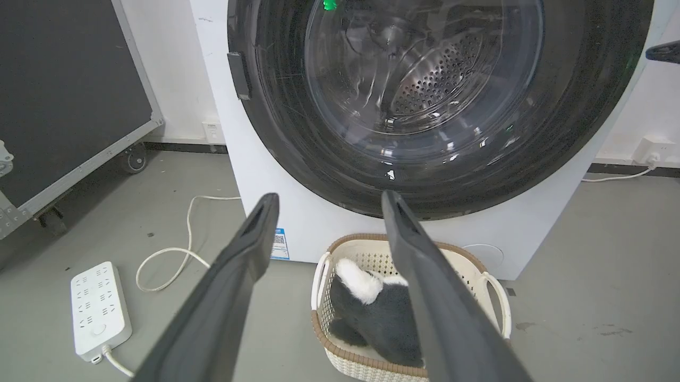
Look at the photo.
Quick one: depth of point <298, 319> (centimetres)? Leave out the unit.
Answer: 54.6
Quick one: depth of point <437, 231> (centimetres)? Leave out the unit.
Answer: 50.9
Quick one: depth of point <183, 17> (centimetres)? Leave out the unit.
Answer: 85.6
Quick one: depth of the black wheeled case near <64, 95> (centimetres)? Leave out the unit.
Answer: 70.2
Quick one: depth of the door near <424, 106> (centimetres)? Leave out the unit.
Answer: 41.0
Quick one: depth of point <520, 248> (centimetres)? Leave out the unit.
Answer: 51.3
